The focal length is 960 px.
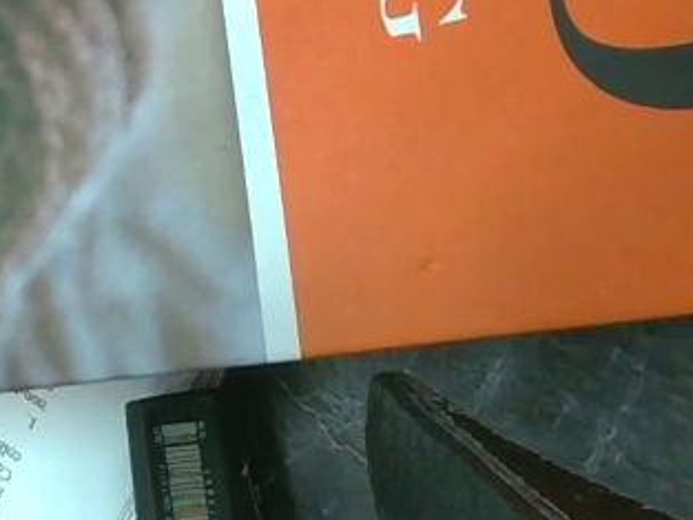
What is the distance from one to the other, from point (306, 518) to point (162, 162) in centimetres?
8.5

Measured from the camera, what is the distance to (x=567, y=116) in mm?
122

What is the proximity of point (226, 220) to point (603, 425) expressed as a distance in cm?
8.3

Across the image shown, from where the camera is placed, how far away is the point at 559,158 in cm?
12.2

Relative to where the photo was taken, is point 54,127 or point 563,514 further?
point 54,127

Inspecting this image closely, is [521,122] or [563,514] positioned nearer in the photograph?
[563,514]

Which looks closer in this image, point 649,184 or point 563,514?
point 563,514

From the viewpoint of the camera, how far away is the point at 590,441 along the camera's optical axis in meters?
0.177

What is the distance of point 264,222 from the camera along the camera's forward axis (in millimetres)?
130

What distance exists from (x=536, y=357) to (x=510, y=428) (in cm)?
1.4

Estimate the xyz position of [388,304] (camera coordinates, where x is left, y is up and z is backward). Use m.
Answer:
(-0.005, -0.006, -0.125)

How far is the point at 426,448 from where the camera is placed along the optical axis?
121 mm

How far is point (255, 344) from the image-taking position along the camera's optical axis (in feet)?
0.423

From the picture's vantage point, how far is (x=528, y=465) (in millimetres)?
108

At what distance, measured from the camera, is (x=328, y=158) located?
0.420 feet

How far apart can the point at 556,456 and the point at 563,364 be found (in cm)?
1.6

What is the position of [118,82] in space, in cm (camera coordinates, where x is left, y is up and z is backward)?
(3.3, 2.6, -13.6)

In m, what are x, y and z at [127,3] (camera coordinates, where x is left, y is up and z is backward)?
(0.032, 0.037, -0.136)

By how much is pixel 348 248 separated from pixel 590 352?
0.224 feet

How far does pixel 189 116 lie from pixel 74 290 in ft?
0.100

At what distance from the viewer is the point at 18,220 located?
0.138 meters
